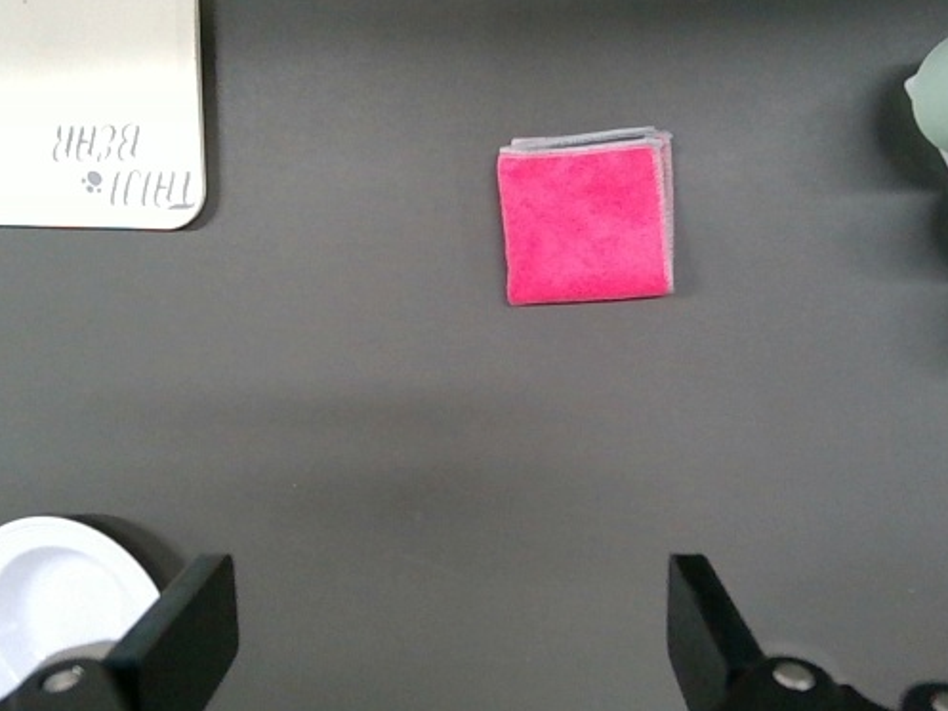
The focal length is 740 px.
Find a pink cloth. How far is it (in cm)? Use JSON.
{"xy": [584, 206], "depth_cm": 53.5}
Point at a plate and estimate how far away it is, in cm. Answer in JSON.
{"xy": [50, 588], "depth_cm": 68.0}
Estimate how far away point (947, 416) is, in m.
0.53
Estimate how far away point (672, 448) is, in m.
0.56
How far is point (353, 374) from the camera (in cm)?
60.3
